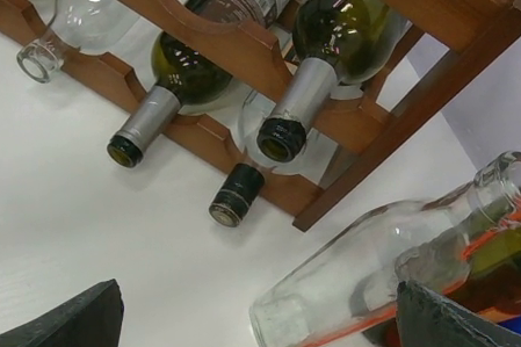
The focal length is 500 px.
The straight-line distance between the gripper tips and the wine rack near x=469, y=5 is 20 cm.
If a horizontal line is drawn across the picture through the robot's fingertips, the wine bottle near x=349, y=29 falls above it.
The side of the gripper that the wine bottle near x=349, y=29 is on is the right.
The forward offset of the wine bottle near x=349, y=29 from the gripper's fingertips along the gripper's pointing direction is 24 cm.
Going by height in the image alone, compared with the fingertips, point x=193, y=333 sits lower.
